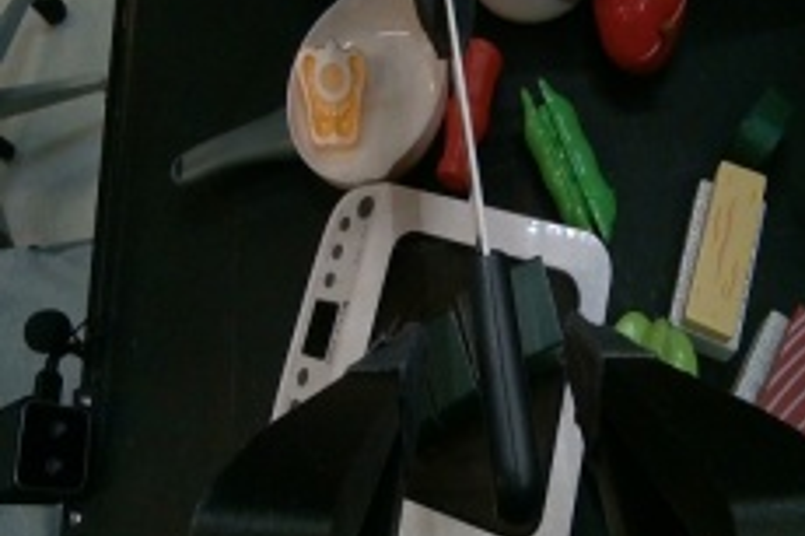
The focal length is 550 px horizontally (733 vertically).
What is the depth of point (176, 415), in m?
0.37
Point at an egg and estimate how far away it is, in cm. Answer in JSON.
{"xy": [362, 85], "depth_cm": 39.3}
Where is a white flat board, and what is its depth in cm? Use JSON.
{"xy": [439, 481], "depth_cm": 29.2}
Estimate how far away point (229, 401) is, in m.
0.37
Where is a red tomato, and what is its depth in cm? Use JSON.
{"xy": [631, 8], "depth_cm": 34.3}
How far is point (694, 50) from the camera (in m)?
0.37
